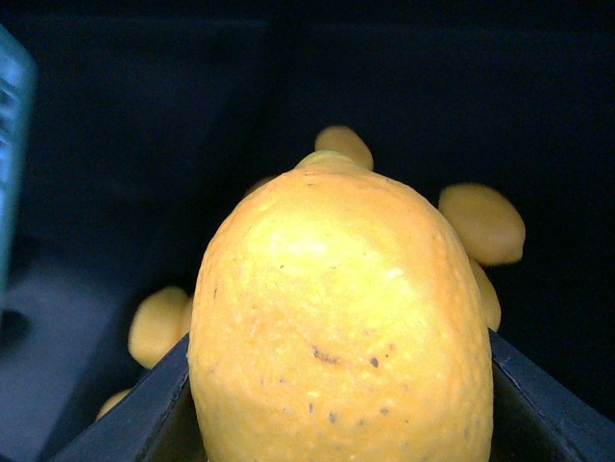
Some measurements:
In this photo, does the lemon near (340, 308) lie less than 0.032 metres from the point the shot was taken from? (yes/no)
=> No
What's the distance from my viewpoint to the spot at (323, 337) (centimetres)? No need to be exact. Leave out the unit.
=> 6
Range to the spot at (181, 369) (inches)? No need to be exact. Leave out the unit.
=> 3
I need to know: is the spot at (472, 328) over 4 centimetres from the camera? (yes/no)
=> Yes
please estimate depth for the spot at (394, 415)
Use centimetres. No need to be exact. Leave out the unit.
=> 6
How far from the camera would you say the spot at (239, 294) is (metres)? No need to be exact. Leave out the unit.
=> 0.06
